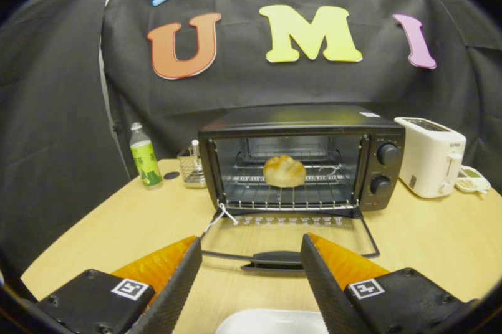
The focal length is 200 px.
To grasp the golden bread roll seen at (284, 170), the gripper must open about three inches.
